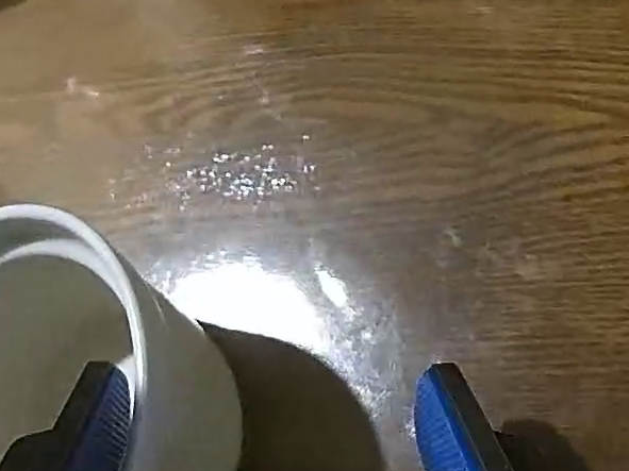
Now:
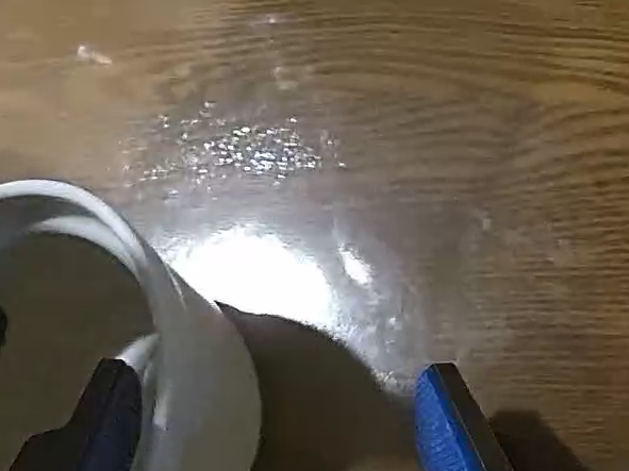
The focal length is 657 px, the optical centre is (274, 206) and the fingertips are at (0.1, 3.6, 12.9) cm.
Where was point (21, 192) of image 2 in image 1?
[8, 217]
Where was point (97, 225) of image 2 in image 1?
[81, 247]
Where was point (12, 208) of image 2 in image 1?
out of view
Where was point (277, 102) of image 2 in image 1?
[255, 130]
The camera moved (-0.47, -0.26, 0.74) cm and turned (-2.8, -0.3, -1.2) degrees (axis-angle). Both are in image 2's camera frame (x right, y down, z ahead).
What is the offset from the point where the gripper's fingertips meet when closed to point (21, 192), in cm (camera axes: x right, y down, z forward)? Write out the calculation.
Same point in image 1: (8, 217)
Lens distortion: significant, but it mostly cancels in the depth
Corrected for the turn = (8, 217) rotated by (2.8, 0.3, 1.2) degrees = (12, 179)
Disparity in y = 179 - 192 = -13 px
Pixels from centre = 179 - 206 = -27 px
Depth = (focal length * move down - pixels from centre * move ahead) / disparity = (657 * (-0.26) - (-27) * 0.74) / (-13) = (-170.82 - (-19.98)) / (-13) = -150.84 / (-13) = 11.6 cm
Right of the camera ≈ -4.7 cm
Down from the camera ≈ -0.3 cm
Offset = (right, down, depth) - fingertips = (-4.7, -0.3, 11.6) - (0.1, 3.6, 12.9) = (-4.8, -3.9, -1.3) cm
Between the fingers? no
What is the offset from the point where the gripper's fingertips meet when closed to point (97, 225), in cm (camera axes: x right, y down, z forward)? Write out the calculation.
Same point in image 1: (81, 247)
Lens distortion: small
Corrected for the turn = (81, 247) rotated by (2.8, 0.3, 1.2) degrees = (85, 211)
Disparity in y = 211 - 225 = -14 px
Pixels from centre = 211 - 206 = 5 px
Depth = (focal length * move down - pixels from centre * move ahead) / disparity = (657 * (-0.26) - 5 * 0.74) / (-14) = (-170.82 - 3.7) / (-14) = -174.52 / (-14) = 12.5 cm
Right of the camera = (x - centre x) * depth / focal length = (97 - 274) * 12.5 / 657 = -3.4 cm
Down from the camera = (y - centre y) * depth / focal length = (225 - 206) * 12.5 / 657 = 0.4 cm
Offset = (right, down, depth) - fingertips = (-3.4, 0.4, 12.5) - (0.1, 3.6, 12.9) = (-3.5, -3.2, -0.4) cm
Between the fingers? no
